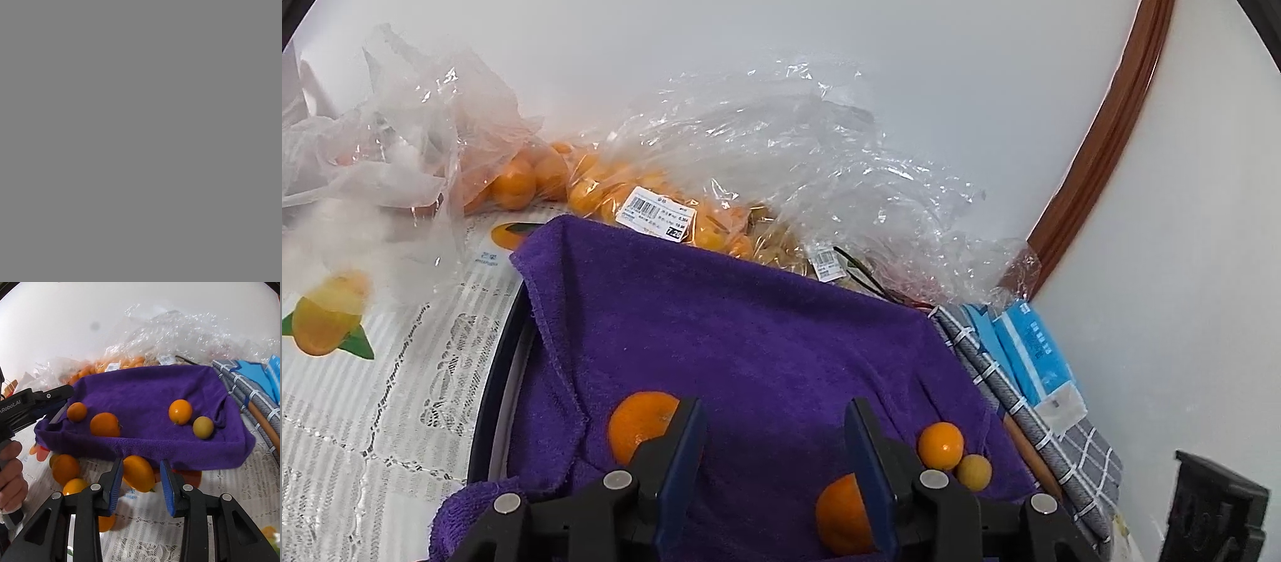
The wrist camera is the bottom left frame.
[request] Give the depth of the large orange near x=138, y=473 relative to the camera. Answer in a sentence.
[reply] The distance from the camera to the large orange near x=138, y=473 is 0.109m.
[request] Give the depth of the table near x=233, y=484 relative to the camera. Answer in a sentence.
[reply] The distance from the camera to the table near x=233, y=484 is 0.106m.
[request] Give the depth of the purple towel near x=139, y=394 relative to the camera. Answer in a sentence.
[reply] The distance from the camera to the purple towel near x=139, y=394 is 0.260m.
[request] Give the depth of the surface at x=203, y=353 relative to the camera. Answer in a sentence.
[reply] The distance from the camera to the surface at x=203, y=353 is 0.294m.
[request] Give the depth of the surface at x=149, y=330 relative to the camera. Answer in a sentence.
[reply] The distance from the camera to the surface at x=149, y=330 is 0.342m.
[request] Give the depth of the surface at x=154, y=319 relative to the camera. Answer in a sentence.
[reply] The distance from the camera to the surface at x=154, y=319 is 0.322m.
